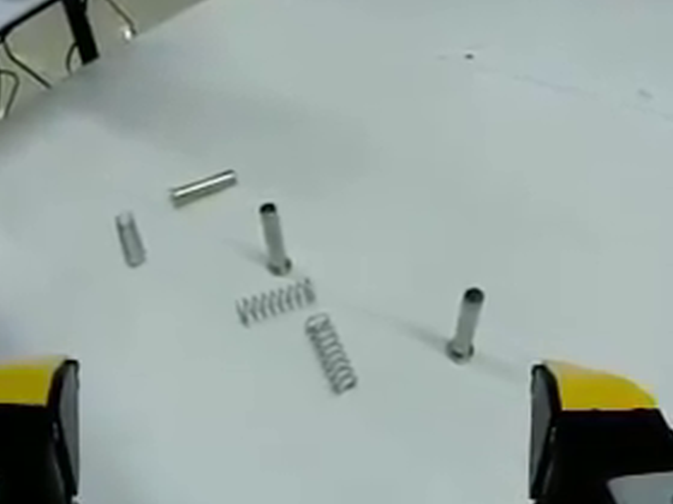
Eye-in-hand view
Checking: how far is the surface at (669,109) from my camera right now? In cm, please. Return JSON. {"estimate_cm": 46.7}
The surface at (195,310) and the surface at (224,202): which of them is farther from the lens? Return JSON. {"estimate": "surface at (224,202)"}
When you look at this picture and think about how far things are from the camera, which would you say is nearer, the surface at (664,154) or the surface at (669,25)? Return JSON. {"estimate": "surface at (664,154)"}
